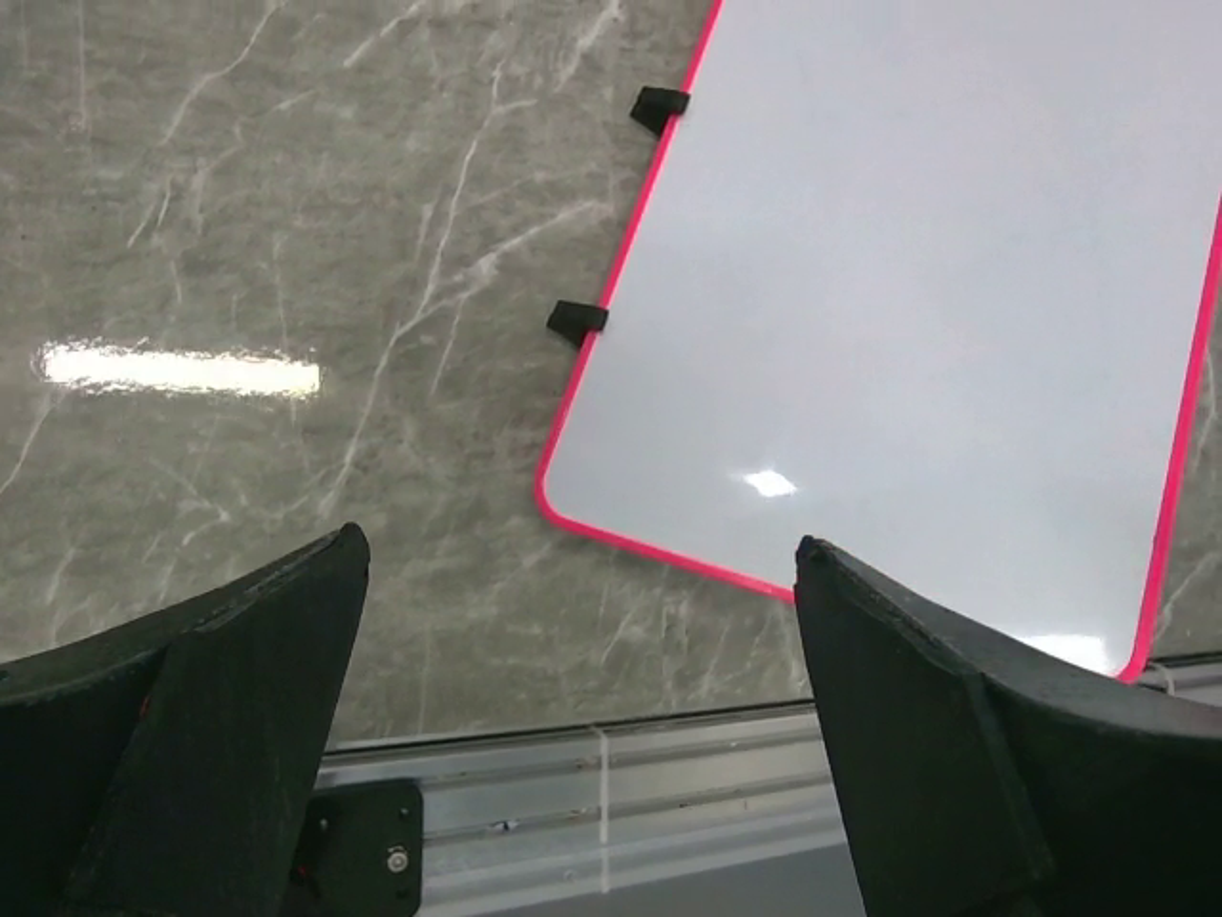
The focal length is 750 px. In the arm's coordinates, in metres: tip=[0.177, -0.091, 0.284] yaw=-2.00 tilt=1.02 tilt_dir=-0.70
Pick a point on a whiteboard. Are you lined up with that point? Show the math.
Whiteboard: pixel (913, 281)
Where the gripper would land if lowered vertically: (395, 533)
Gap right in the picture ≈ 0.243 m
Gap up in the picture ≈ 0.135 m
Picture right, in the arm's axes = (cos(yaw), sin(yaw)) = (cos(-2.00), sin(-2.00)) = (-0.416, -0.909)
Picture up, in the arm's axes = (-sin(yaw), cos(yaw)) = (0.909, -0.416)
Move = gap right × picture right + gap up × picture up = 0.243 × (-0.416, -0.909) + 0.135 × (0.909, -0.416) = (0.022, -0.277) m
Goal = tip + move = (0.177, -0.091) + (0.022, -0.277) = (0.199, -0.368) m
Distance to move = √(0.022² + (-0.277)²) = 0.278 m
Lined up (within 0.02 m)? 0.278 ≥ 0.02, so no
